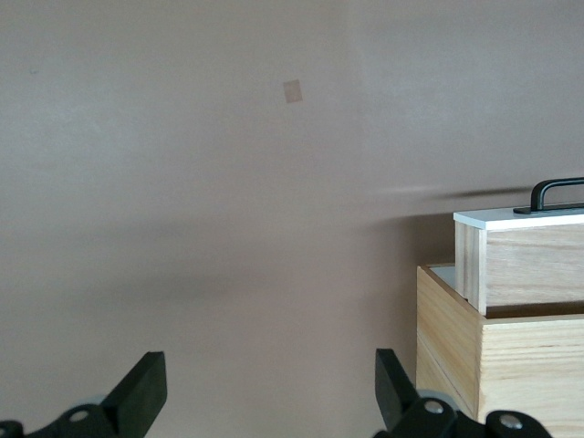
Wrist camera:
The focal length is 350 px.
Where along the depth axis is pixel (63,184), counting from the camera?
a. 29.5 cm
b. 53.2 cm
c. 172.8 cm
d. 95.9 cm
b.
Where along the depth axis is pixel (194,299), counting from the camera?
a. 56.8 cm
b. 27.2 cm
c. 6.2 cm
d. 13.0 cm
a.
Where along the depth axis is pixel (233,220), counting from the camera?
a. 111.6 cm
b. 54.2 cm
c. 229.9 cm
b.
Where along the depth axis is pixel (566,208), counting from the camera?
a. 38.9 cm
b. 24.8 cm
a.
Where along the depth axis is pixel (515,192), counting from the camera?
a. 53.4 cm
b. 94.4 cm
a.
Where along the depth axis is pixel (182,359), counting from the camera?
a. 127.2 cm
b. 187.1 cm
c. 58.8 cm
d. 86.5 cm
c.
